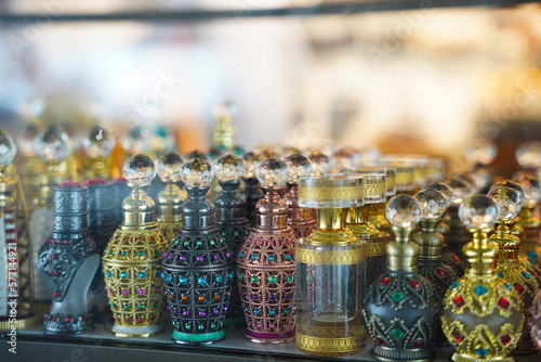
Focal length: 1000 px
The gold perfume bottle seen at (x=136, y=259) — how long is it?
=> Around 9.8 cm.
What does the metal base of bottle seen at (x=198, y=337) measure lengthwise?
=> Around 2.7 cm.
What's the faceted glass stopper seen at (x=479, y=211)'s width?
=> Around 1.9 cm.
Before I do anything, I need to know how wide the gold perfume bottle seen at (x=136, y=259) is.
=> Around 3.3 cm.
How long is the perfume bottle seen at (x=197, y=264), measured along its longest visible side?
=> Around 9.7 cm.
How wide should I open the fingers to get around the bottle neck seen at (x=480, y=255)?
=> Around 1.6 cm.
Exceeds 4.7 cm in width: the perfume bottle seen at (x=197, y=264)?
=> No.
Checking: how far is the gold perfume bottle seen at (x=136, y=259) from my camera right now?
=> Around 53.7 cm.
